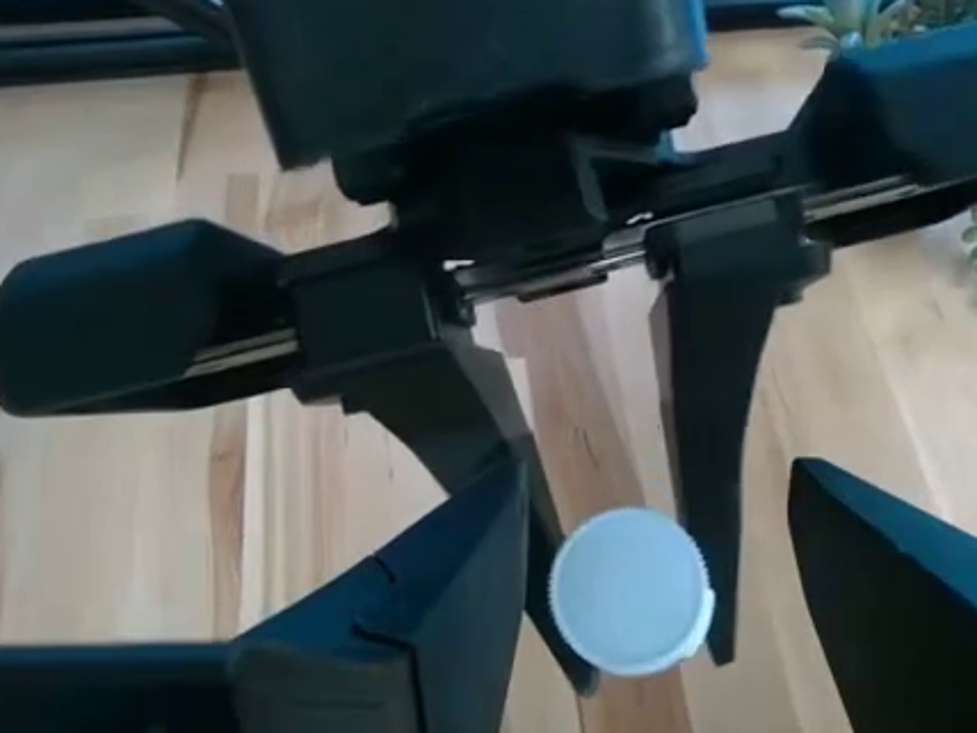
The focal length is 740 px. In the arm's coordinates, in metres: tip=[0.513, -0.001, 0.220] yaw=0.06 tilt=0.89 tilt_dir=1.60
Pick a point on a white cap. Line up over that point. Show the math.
White cap: at (628, 590)
Spot straight below the gripper: (659, 527)
Gap right in the picture ≈ -0.006 m
Gap up in the picture ≈ -0.010 m
Picture right, in the arm's axes = (cos(yaw), sin(yaw)) = (cos(0.06), sin(0.06)) = (0.998, 0.060)
Picture up, in the arm's axes = (-sin(yaw), cos(yaw)) = (-0.060, 0.998)
Move = gap right × picture right + gap up × picture up = -0.006 × (0.998, 0.060) + (-0.010) × (-0.060, 0.998) = (-0.005, -0.010) m
Goal = tip + move = (0.513, -0.001) + (-0.005, -0.010) = (0.508, -0.011) m
Length of the move = √((-0.005)² + (-0.010)²) = 0.011 m
Lined up already (within 0.02 m)? 0.011 < 0.02, so yes
